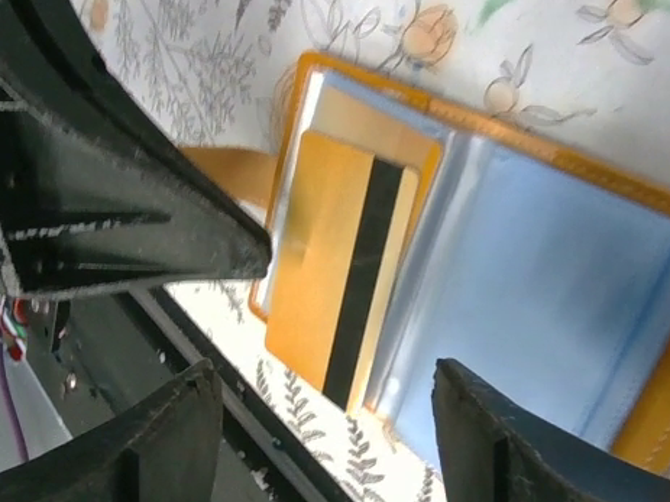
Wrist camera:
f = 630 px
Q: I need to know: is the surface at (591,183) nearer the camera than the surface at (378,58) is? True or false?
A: True.
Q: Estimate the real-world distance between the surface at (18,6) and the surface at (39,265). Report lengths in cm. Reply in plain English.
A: The surface at (18,6) and the surface at (39,265) are 8 cm apart.
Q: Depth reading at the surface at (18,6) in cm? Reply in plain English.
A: The surface at (18,6) sits 18 cm from the camera.
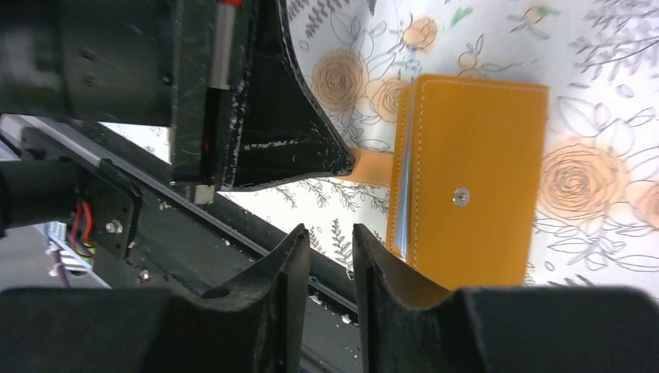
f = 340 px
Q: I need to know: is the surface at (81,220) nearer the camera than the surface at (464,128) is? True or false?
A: False.
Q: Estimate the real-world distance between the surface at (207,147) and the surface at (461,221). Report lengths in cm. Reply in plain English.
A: The surface at (207,147) and the surface at (461,221) are 12 cm apart.
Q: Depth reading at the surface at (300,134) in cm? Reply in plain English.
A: The surface at (300,134) sits 17 cm from the camera.
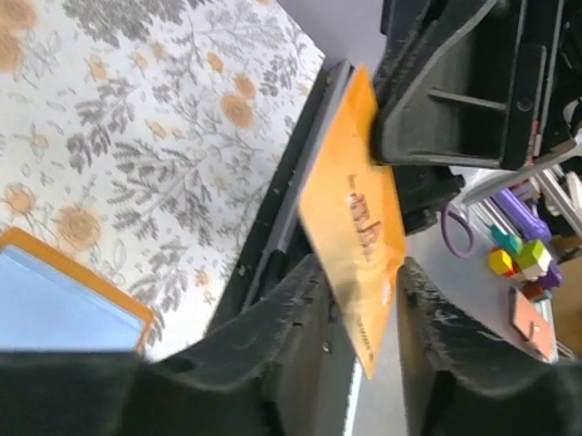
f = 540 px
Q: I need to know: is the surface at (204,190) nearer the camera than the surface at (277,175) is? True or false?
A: True.
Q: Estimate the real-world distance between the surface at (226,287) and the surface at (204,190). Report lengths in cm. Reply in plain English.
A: The surface at (226,287) and the surface at (204,190) are 8 cm apart.
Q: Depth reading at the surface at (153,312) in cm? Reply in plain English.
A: The surface at (153,312) sits 38 cm from the camera.
